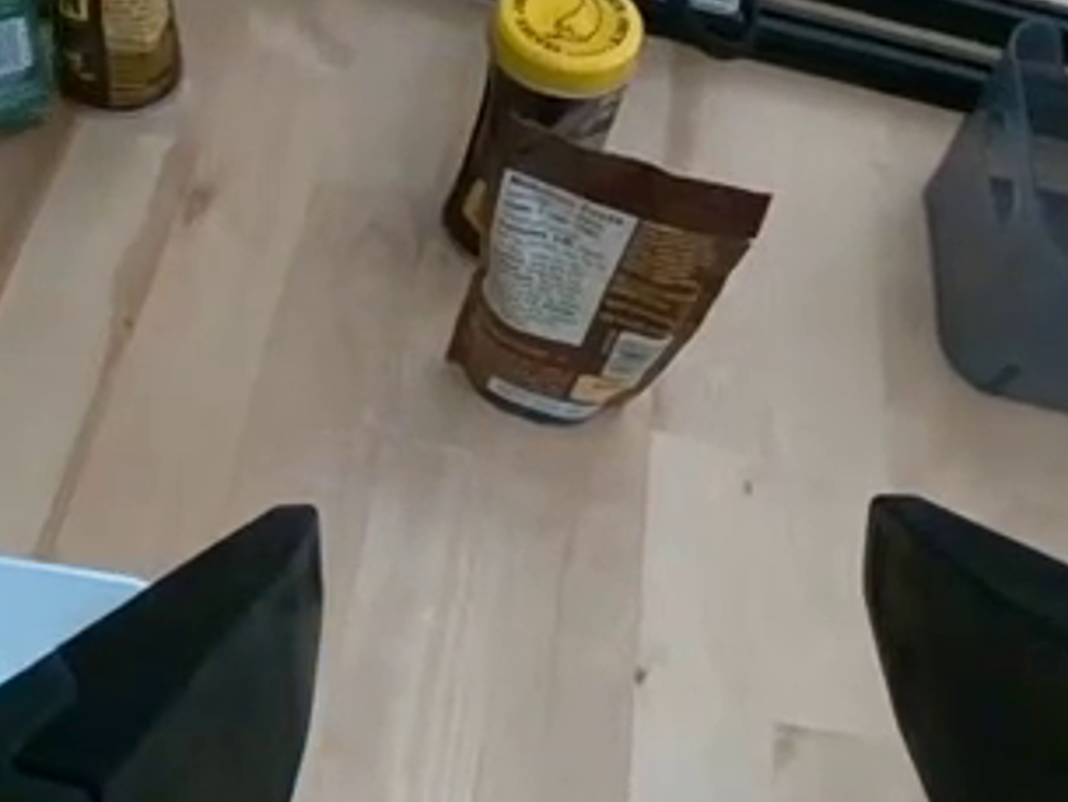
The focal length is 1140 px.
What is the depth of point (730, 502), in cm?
40.4
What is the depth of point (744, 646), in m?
0.376
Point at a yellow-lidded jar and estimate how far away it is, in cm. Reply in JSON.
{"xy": [569, 22], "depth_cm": 35.9}
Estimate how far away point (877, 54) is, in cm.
52.7
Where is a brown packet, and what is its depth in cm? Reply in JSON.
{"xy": [618, 243], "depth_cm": 33.0}
